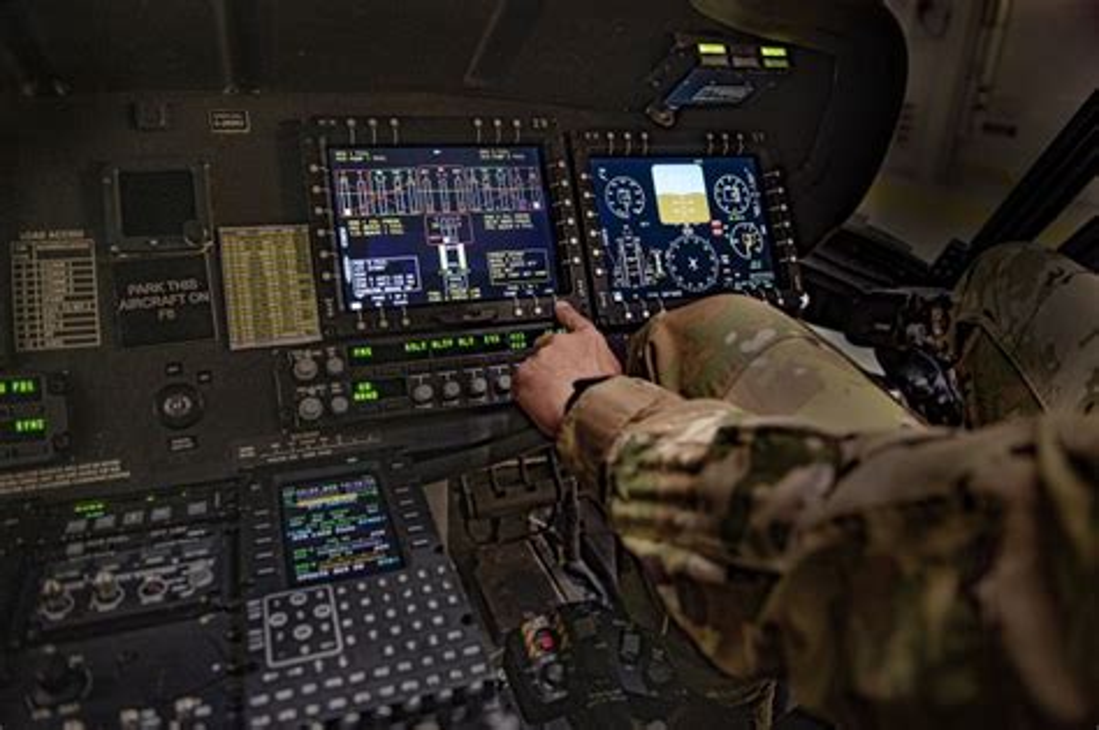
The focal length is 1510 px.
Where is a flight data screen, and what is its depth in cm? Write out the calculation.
Location: (441, 225)
Edge pixels: (335, 221), (552, 230)
Apparent size = √((552 − 335)² + (230 − 221)²) = 217 px
Real size ≈ 20.5 cm
Depth = focal length × real size / apparent size = 1510 × 20.5 / 217 = 142.6 cm
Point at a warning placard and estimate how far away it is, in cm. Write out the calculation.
Location: (163, 300)
Edge pixels: (117, 304), (212, 297)
Apparent size = √((212 − 117)² + (304 − 297)²) = 95 px
Real size ≈ 8.4 cm
Depth = focal length × real size / apparent size = 1510 × 8.4 / 95 = 133.5 cm
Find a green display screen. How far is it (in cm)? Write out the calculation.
Location: (444, 346)
Edge pixels: (348, 355), (548, 330)
Apparent size = √((548 − 348)² + (355 − 330)²) = 202 px
Real size ≈ 18.6 cm
Depth = focal length × real size / apparent size = 1510 × 18.6 / 202 = 139.0 cm
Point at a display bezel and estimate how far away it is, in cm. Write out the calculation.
Location: (439, 140)
Edge pixels: (309, 209), (578, 230)
Apparent size = √((578 − 309)² + (230 − 209)²) = 270 px
Real size ≈ 25.3 cm
Depth = focal length × real size / apparent size = 1510 × 25.3 / 270 = 141.5 cm
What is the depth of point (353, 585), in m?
1.137
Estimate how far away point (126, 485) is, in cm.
129.1
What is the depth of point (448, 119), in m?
1.439
